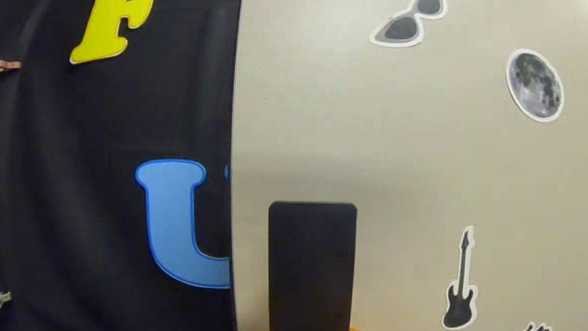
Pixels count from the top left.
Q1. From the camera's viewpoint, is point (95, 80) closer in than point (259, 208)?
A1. no

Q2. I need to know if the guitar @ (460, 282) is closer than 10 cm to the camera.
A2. no

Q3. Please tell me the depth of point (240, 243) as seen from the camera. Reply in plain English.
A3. In camera coordinates, point (240, 243) has a depth of 14.1 cm.

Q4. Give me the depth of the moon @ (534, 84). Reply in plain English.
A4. The distance from the camera to the moon @ (534, 84) is 13.7 cm.

